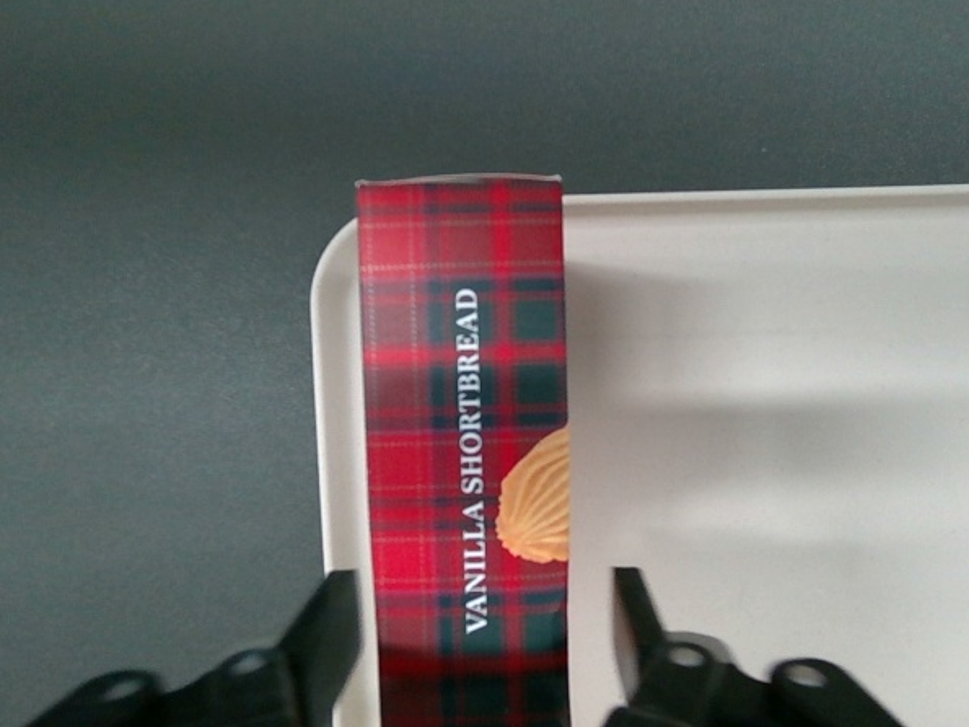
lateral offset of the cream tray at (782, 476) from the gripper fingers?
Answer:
10.5 cm to the right.
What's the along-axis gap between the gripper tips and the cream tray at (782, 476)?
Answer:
Around 6.6 cm.
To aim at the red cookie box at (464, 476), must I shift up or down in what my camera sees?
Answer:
Up.
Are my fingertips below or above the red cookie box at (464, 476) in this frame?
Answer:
Below.
